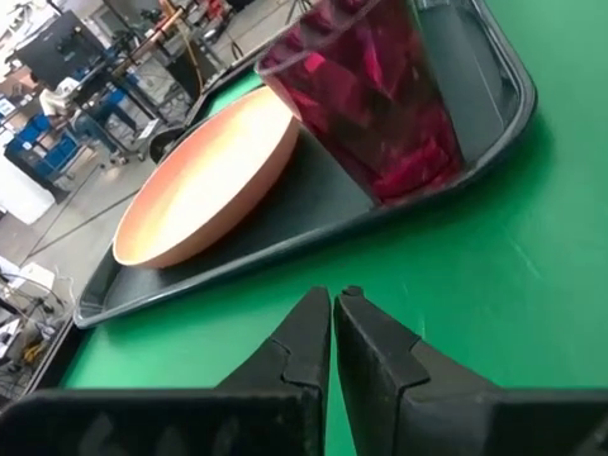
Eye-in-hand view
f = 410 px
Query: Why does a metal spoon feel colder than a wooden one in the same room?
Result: Metal conducts heat away from your hand faster than wood does.
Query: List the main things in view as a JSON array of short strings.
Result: ["cup", "tray", "shallow dish", "green surface", "gripper", "seated person", "monitor"]
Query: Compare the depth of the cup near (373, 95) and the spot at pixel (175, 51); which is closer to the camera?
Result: the cup near (373, 95)
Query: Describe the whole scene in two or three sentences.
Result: A black gripper points toward a dark tray on a bright green surface, with a dark red translucent cup and a shallow orange-pink dish on the tray. The view is tilted, and a cluttered workspace with a seated person, a monitor and cables shows in the background.
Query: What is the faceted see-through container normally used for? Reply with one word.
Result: Drinking
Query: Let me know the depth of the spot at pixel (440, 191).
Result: about 22.0 centimeters
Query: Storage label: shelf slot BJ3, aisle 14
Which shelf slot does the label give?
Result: Slot BJ3
